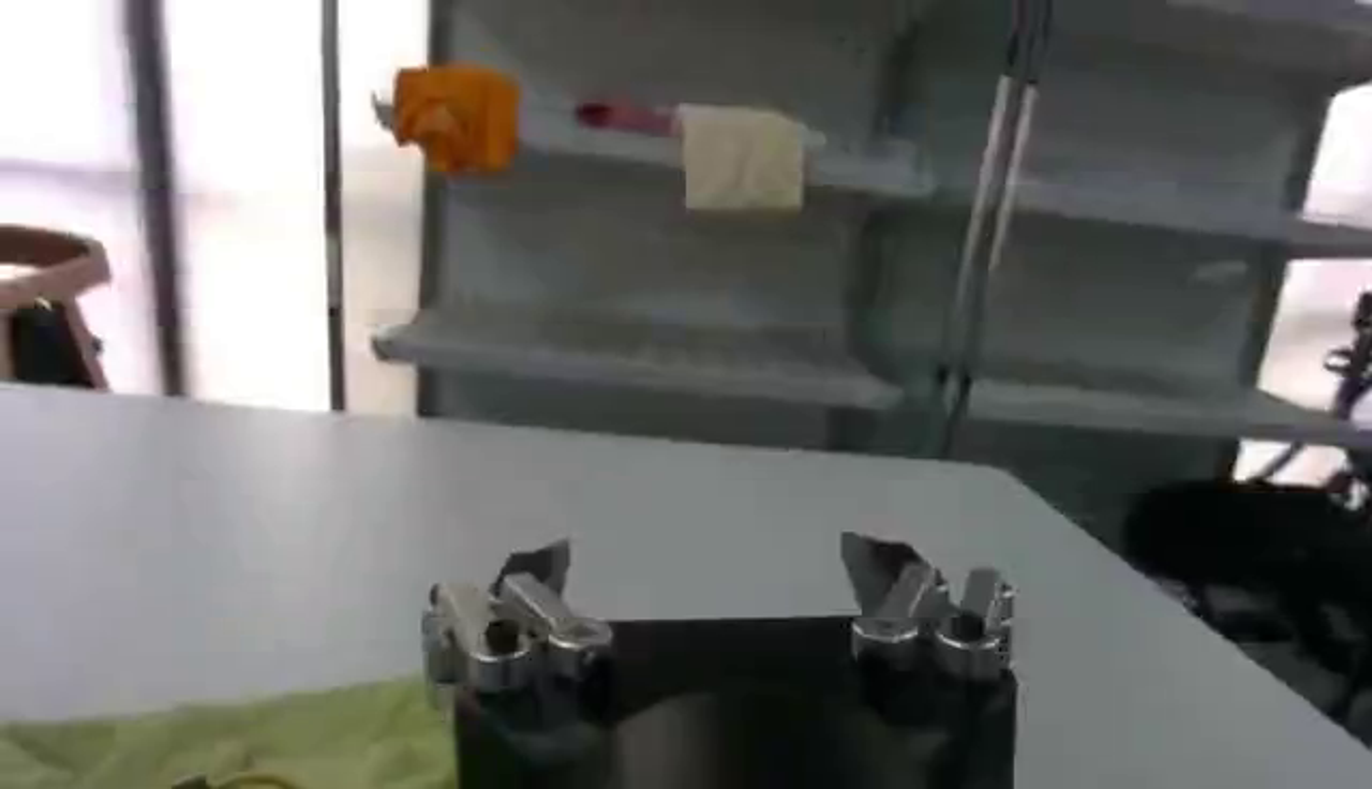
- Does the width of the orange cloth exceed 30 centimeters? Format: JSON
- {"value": false}
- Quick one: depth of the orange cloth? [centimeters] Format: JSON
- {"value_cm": 104.2}
